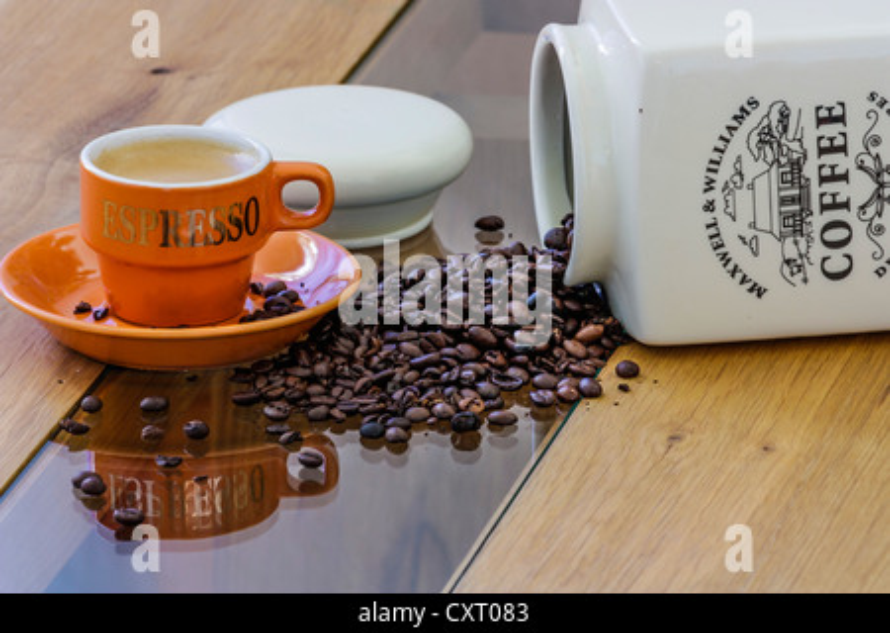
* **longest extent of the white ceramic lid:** 3.7 inches.
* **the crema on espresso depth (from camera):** 29.2 inches.
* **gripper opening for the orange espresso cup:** 2.8 inches.
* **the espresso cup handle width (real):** 0.9 inches.
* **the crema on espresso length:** 2.3 inches.
